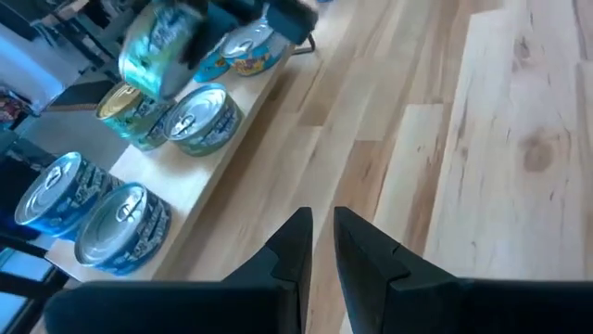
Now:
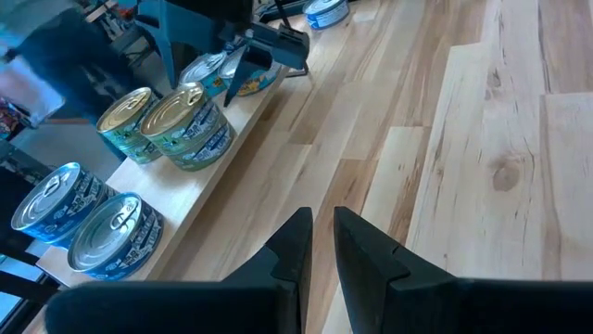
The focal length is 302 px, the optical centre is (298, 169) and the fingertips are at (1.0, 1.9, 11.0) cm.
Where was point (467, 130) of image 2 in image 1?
[493, 106]
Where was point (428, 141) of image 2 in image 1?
[450, 119]
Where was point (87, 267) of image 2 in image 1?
[95, 261]
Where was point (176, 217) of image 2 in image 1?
[184, 206]
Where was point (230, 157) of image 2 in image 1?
[238, 140]
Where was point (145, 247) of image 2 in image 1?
[154, 239]
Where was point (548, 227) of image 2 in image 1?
[588, 211]
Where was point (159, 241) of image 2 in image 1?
[168, 232]
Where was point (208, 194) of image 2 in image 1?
[216, 181]
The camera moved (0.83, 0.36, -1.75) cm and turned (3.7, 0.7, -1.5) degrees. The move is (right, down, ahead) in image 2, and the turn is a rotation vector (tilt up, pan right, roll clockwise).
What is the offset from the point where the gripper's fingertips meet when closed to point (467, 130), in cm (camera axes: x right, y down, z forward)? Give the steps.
Match in image 1: (493, 106)
Lens distortion: small
Corrected for the turn = (493, 106) rotated by (-3.7, -0.7, 1.5) degrees = (487, 131)
Disparity in x = 487 − 467 = 20 px
Pixels from centre = 487 − 298 = 189 px
Depth = (focal length × move right − pixels from centre × move ahead) ÷ disparity = (302 × 0.83 − 189 × (-1.75)) ÷ 20 = (250.66 − (-330.75)) ÷ 20 = 581.41 ÷ 20 = 29.1 cm
Right of the camera ≈ 16.5 cm
Down from the camera ≈ -3.9 cm
From the fingertips = (right, down, depth) − fingertips = (16.5, -3.9, 29.1) − (1.0, 1.9, 11.0) = (15.5, -5.8, 18.1) cm
Between the fingers? no
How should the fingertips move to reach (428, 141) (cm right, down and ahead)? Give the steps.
Match in image 1: (450, 119)
Lens distortion: small
Corrected for the turn = (450, 119) rotated by (-3.7, -0.7, 1.5) degrees = (445, 143)
Disparity in x = 445 − 428 = 17 px
Pixels from centre = 445 − 298 = 147 px
Depth = (focal length × move right − pixels from centre × move ahead) ÷ disparity = (302 × 0.83 − 147 × (-1.75)) ÷ 17 = (250.66 − (-257.25)) ÷ 17 = 507.91 ÷ 17 = 29.9 cm
Right of the camera = (x − centre x) × depth ÷ focal length = (428 − 298) × 29.9 ÷ 302 = 12.9 cm
Down from the camera = (y − centre y) × depth ÷ focal length = (141 − 169) × 29.9 ÷ 302 = -2.8 cm
From the fingertips = (right, down, depth) − fingertips = (12.9, -2.8, 29.9) − (1.0, 1.9, 11.0) = (11.9, -4.7, 18.9) cm
Between the fingers? no
